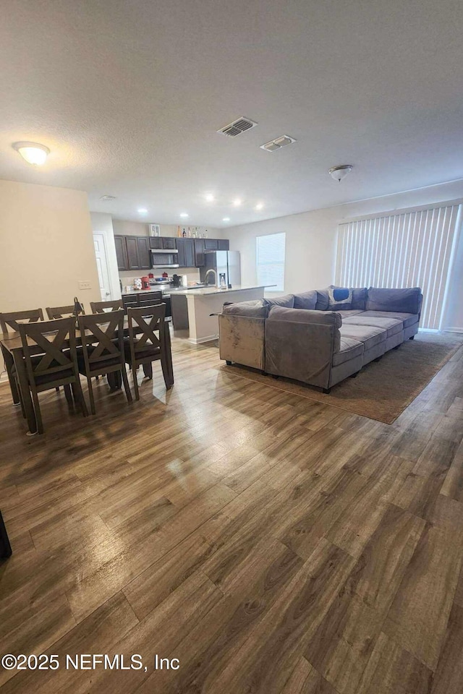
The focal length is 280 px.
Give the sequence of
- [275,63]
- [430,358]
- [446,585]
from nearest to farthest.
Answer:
[446,585]
[275,63]
[430,358]

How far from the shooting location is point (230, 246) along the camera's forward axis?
8.88m

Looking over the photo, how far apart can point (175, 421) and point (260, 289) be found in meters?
4.47

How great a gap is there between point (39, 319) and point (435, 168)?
18.8ft

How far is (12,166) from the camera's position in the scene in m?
3.22

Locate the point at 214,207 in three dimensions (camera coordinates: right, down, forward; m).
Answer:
(-0.36, -2.92, 5.86)

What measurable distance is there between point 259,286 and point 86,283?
3.47 m

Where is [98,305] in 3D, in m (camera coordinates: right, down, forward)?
(-1.79, -0.56, 3.78)

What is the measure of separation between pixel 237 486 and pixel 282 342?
1914mm

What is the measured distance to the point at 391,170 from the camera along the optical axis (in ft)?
13.2

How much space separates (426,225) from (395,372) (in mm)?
3376

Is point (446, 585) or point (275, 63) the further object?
point (275, 63)

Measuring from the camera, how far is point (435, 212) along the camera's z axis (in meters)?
5.05

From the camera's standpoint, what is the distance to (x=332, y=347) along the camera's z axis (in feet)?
9.64

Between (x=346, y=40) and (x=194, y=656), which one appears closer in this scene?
(x=194, y=656)

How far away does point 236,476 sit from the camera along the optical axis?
188 centimetres

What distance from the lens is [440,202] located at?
16.2ft

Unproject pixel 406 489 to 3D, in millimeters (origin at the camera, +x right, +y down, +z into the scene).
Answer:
(1076, 880, 1724)

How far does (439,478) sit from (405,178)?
464cm

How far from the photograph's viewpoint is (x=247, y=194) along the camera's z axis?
4871mm

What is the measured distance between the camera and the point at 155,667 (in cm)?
98

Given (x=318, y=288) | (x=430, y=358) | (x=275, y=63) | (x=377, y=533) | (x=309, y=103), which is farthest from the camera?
(x=318, y=288)

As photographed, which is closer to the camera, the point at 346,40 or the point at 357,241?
the point at 346,40
